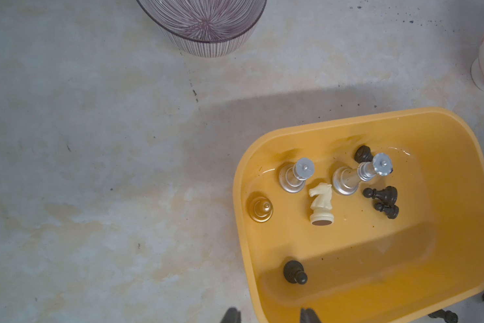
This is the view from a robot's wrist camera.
The box seen at column 434, row 194 lies at roughly 256 millimeters from the camera.
Relative to the jaws, the side-to-side position of the box seen at column 434, row 194 is 200 millimeters to the right.
